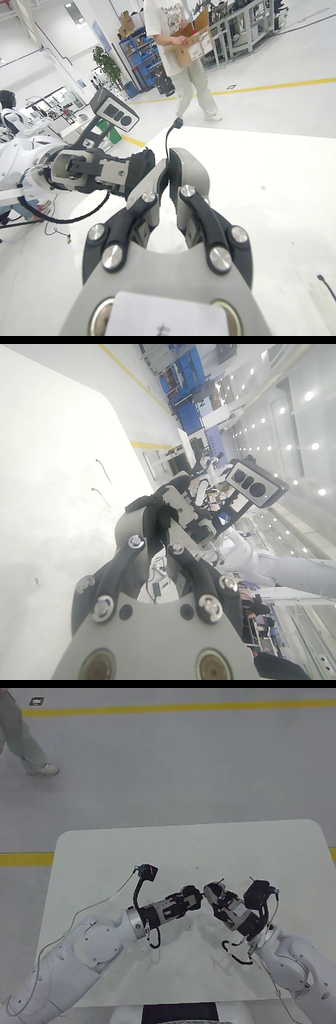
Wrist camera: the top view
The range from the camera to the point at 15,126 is 2.02 meters.
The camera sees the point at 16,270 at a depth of 1.66 meters.
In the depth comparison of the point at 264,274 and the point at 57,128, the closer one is the point at 264,274.
